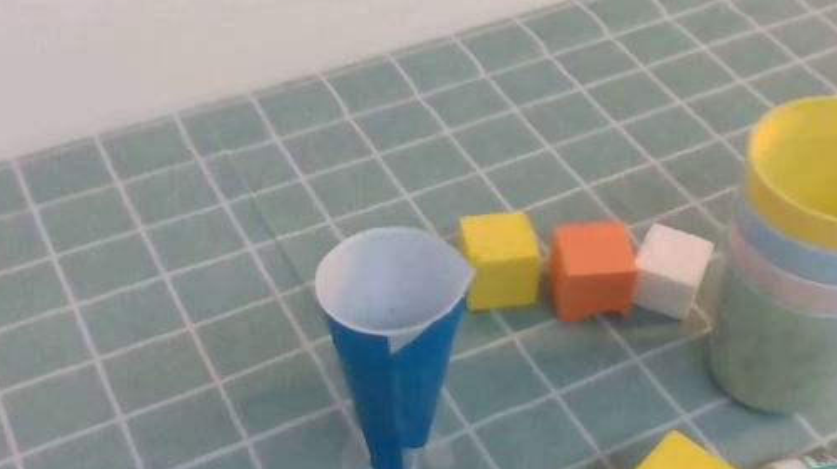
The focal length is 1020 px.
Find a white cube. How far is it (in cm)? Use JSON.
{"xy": [673, 257], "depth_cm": 51.2}
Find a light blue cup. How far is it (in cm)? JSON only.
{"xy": [822, 265], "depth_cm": 39.4}
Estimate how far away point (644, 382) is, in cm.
49.7
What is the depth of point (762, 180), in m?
0.399
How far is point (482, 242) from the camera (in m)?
0.505
